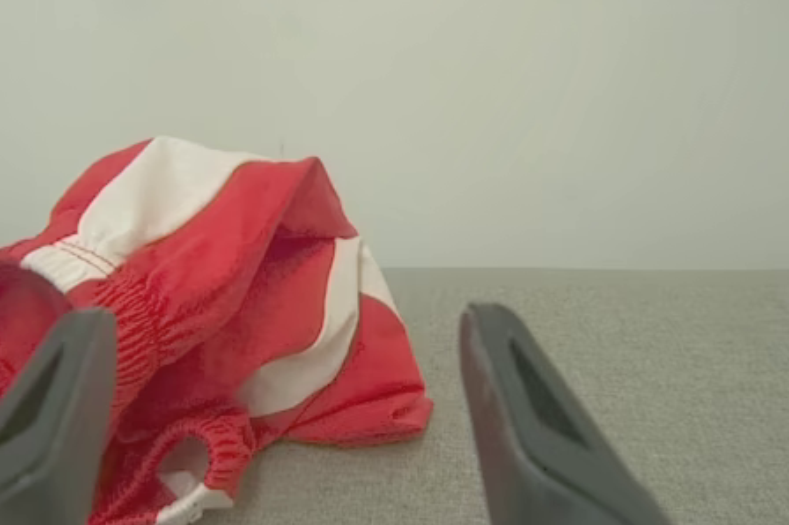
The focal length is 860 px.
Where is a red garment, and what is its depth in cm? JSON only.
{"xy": [203, 240], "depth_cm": 27.9}
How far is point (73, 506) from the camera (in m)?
0.09
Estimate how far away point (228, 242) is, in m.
0.28
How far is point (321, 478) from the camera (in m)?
0.33
